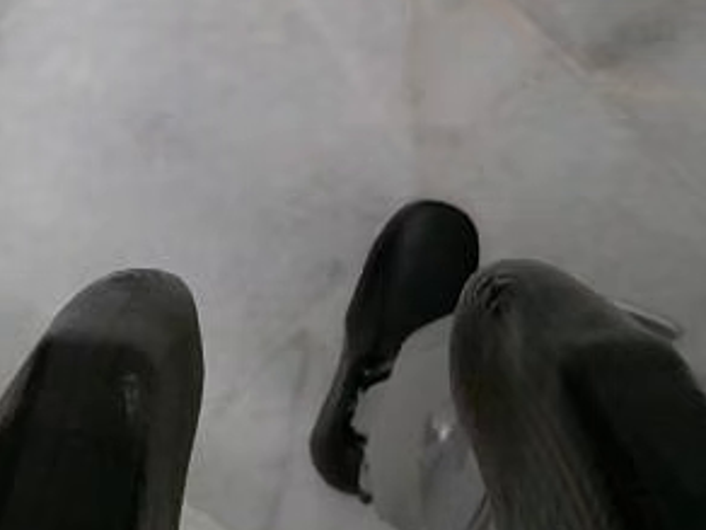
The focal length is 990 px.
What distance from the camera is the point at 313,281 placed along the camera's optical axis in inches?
26.15

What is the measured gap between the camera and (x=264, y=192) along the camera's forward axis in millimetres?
655

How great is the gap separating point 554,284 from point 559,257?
59.3 cm

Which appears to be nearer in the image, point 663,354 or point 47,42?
point 663,354

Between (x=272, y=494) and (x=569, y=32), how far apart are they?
0.37 m

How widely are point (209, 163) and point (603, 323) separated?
58.2 cm

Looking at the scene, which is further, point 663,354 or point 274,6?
point 274,6

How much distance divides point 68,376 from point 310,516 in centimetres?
63.2

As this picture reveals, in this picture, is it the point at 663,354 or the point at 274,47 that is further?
the point at 274,47

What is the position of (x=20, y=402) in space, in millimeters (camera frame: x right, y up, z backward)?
(-24, -10, -70)

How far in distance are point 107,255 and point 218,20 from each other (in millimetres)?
174

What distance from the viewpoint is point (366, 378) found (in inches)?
24.45

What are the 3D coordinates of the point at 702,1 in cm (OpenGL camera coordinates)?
(23.1, 17.6, -67.1)

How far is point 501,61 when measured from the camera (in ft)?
2.17

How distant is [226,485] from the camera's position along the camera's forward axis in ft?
2.21

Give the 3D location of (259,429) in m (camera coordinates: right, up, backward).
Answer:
(-0.065, -0.112, -0.671)

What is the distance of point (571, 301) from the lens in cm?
8.9

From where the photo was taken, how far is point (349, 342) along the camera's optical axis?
0.65 m

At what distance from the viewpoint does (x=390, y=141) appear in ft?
2.16

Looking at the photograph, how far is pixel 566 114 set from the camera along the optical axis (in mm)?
668
